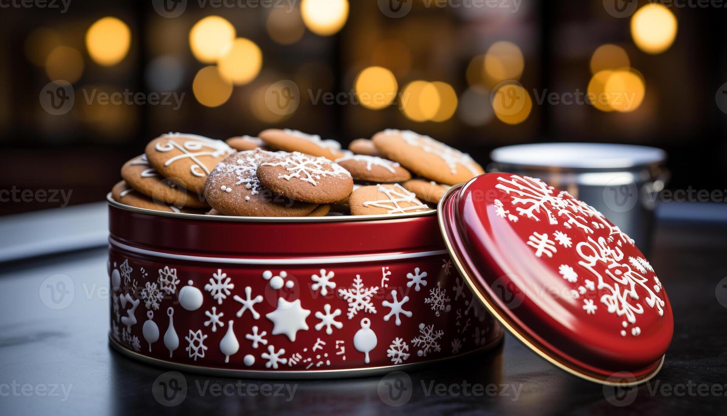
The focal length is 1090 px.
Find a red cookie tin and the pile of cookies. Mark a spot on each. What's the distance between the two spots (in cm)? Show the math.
Red cookie tin: at (288, 293), depth ≈ 54.9 cm
Pile of cookies: at (291, 175), depth ≈ 55.3 cm
Difference across the image ≈ 6.0 cm
Depth difference = 55.3 − 54.9 = 0.4 cm
Total distance = √(difference across the image² + depth difference²) = √(6.0² + 0.4²) = 6.0 cm
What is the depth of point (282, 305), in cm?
54.9
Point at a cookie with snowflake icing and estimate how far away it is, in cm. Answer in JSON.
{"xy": [248, 189], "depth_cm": 56.0}
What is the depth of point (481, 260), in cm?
52.7
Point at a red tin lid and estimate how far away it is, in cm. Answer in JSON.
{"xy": [558, 276], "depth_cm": 52.1}
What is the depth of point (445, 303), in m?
0.577
